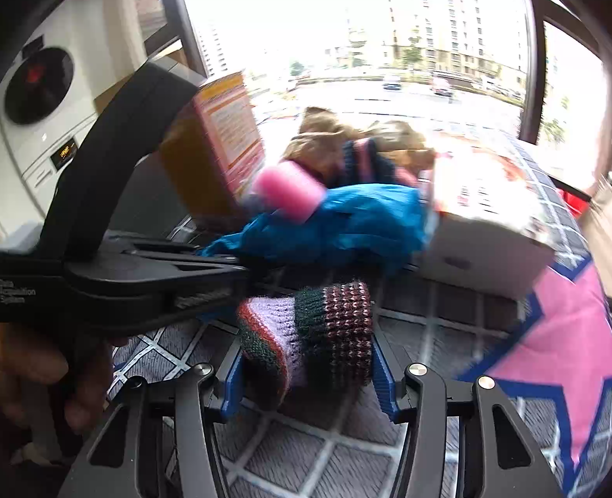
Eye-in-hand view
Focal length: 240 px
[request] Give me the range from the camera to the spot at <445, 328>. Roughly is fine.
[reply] approx. 135 millimeters
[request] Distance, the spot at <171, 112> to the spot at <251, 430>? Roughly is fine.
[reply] approx. 163 millimeters
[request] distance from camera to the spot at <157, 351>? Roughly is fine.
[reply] approx. 160 millimeters
